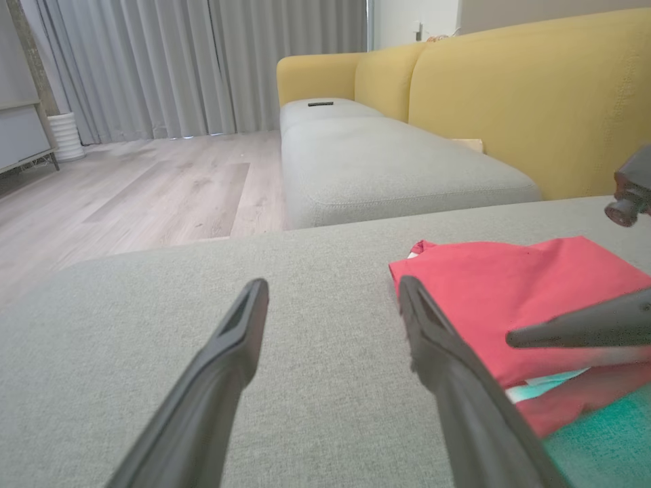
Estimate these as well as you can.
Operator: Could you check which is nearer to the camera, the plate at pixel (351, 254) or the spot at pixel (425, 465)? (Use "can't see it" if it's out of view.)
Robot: can't see it
